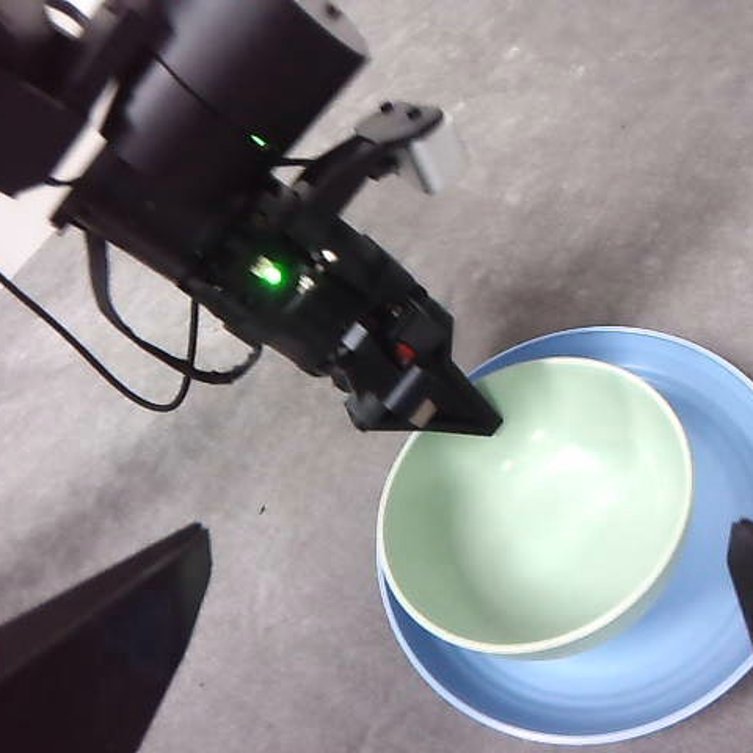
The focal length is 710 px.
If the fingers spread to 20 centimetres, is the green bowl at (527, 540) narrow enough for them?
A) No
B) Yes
B)
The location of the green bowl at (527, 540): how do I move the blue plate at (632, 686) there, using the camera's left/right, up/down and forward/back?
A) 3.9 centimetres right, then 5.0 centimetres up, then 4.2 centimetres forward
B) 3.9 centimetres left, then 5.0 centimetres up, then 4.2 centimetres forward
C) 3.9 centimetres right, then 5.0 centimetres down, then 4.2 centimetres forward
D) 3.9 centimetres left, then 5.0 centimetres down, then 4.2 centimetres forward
B)
